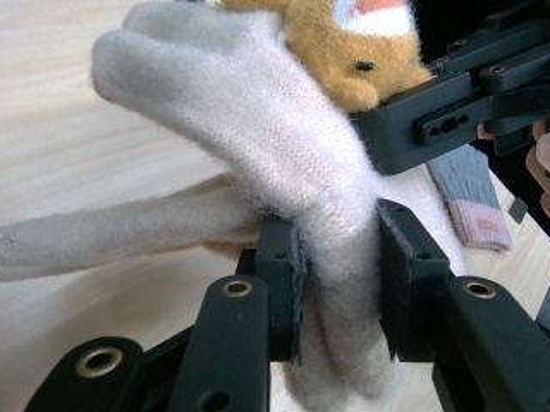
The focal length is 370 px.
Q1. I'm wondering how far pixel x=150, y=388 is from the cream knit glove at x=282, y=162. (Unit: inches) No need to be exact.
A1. 2 inches

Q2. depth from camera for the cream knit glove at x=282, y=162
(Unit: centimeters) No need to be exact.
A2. 9 centimeters

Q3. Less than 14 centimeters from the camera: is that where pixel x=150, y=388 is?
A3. Yes

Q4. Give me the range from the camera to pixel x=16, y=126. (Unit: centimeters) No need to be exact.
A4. 27 centimeters

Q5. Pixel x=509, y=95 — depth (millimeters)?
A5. 104 millimeters

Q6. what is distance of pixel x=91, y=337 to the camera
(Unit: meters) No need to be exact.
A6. 0.22 meters

